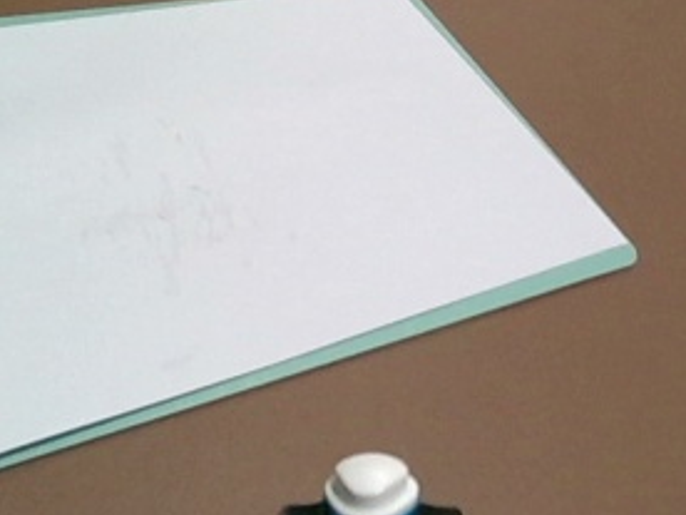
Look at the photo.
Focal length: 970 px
[request] If you measured straight from the surface at column 607, row 369 to the surface at column 239, row 245 with a ruler, what would you get? Report lengths in mm. Leave out the unit.
[reply] 150
[request] If you measured straight from the surface at column 575, row 207 to the surface at column 269, row 322 with a ruler, what would you get? Report lengths in mm. Leave out the unit.
[reply] 158
[request] If you measured straight from the surface at column 187, row 36 to the surface at column 214, row 31 with a ruler, what would you get? Report lengths in mm. Leave out the unit.
[reply] 14
[request] Give me the range from the camera to the surface at column 607, row 369. Report lengths in mm. Leave out the unit.
[reply] 368
[request] What's the depth to the surface at column 214, row 31? Report lengths in mm. Leave out the unit.
[reply] 467
